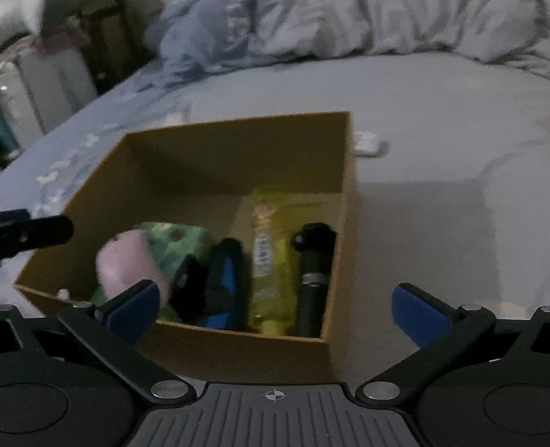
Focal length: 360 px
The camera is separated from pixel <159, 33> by 120.1 centimetres.
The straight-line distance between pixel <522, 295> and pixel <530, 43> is 67.7 centimetres.
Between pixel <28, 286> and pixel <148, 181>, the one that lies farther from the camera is pixel <148, 181>.
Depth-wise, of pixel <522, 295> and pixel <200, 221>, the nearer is pixel <522, 295>.
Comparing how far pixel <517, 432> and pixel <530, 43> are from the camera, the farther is pixel <530, 43>.
